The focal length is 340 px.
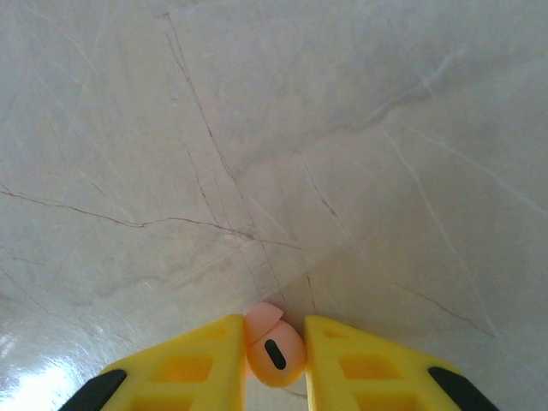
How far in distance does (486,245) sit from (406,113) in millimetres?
32

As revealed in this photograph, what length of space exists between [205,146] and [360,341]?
0.194 feet

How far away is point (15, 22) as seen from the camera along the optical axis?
96mm

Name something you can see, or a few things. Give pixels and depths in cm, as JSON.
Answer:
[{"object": "salmon-pink earbud", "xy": [276, 352], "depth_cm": 8.6}]

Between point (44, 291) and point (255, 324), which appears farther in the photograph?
point (44, 291)

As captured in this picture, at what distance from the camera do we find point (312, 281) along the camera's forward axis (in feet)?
0.287

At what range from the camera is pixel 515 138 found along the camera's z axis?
2.44 inches

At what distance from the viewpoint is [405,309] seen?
81 mm

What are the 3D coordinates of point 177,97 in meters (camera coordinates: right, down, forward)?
(-0.023, -0.028, 0.085)

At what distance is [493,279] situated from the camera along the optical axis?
0.071 m

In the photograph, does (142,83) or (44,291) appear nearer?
(142,83)

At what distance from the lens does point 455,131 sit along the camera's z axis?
6.5cm

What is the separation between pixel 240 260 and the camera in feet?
0.308

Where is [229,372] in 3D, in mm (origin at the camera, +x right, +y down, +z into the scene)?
(-8, 31, 63)

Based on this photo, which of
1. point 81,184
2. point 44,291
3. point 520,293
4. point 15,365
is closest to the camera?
point 520,293

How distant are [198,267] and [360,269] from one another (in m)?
0.047

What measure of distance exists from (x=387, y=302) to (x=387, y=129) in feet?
0.136

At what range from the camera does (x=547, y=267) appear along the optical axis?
2.63 inches
